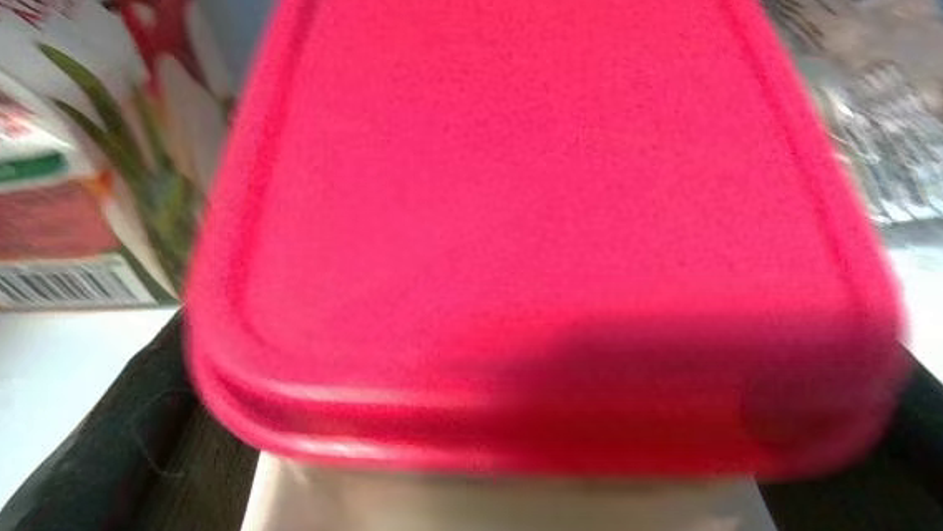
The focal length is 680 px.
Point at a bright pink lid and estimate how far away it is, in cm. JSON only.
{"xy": [537, 224], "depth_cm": 6.4}
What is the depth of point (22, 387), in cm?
13.8
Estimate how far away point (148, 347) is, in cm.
7.1
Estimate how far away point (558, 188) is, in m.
0.067
